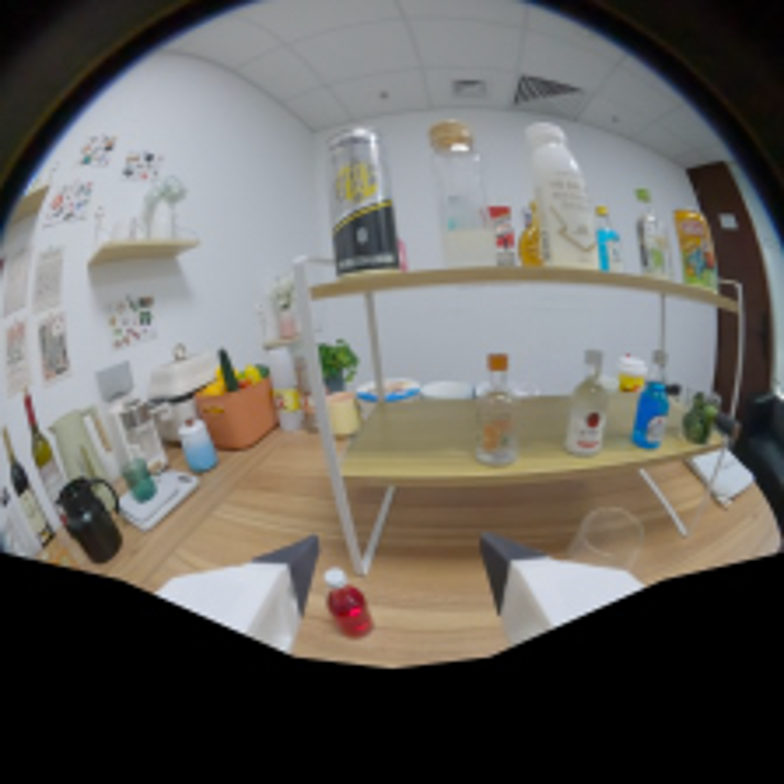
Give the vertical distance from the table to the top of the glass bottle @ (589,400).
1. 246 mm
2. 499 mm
1
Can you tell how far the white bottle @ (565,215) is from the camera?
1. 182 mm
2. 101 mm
1
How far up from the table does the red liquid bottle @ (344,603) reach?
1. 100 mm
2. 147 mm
1
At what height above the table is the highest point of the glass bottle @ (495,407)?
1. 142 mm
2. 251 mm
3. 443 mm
2
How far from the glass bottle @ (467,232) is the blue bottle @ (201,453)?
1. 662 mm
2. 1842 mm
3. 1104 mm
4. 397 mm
1
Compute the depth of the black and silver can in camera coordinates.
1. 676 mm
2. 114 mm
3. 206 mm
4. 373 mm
3
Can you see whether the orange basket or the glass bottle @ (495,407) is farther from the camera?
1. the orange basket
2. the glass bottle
1
